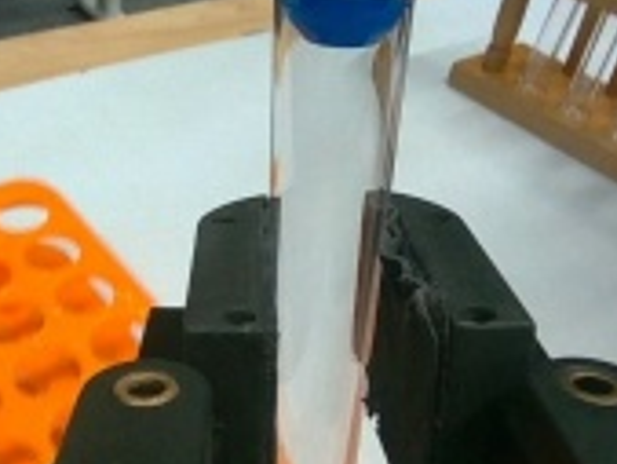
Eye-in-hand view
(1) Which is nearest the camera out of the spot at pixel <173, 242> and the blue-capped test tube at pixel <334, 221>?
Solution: the blue-capped test tube at pixel <334, 221>
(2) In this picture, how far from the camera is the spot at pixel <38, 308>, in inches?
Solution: around 8.8 inches
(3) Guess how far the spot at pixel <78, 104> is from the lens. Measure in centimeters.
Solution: around 41.1 centimeters
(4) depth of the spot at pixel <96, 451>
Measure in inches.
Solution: around 2.5 inches
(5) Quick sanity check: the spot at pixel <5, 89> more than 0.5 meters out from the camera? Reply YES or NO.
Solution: NO
